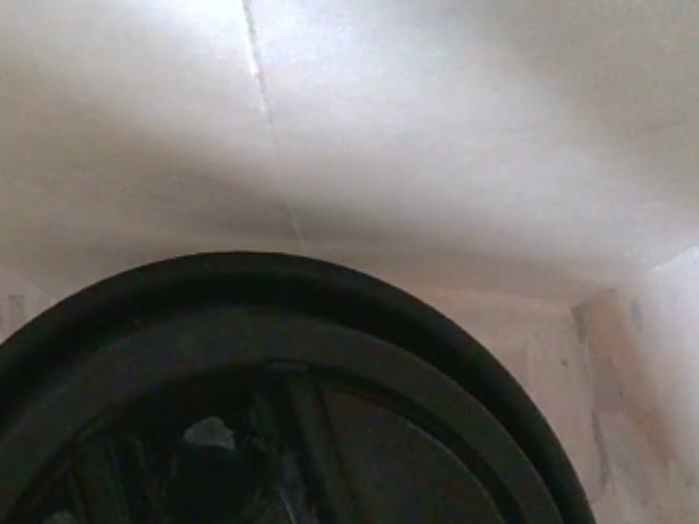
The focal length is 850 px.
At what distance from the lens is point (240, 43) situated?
0.269ft

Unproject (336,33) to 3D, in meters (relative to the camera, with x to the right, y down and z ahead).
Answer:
(-0.001, -0.021, 0.081)

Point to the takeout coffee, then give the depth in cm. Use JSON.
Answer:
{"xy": [249, 497], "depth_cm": 8.6}

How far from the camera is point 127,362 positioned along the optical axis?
0.274 ft

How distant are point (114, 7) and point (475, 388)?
0.059 metres

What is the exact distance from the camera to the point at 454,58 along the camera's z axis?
85 millimetres

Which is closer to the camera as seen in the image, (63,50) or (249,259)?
(63,50)

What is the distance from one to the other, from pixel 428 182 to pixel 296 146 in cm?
2.0

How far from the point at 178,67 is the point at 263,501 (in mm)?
45

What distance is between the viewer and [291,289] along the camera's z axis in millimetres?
102

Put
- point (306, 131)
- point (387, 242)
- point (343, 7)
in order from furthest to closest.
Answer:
point (387, 242) → point (306, 131) → point (343, 7)

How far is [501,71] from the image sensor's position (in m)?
0.086

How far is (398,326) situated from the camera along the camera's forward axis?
103 millimetres

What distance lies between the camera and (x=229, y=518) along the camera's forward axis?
0.280 feet

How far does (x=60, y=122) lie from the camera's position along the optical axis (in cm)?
8.9

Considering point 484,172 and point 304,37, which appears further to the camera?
point 484,172

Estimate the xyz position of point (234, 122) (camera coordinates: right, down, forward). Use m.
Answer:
(-0.013, -0.015, 0.094)
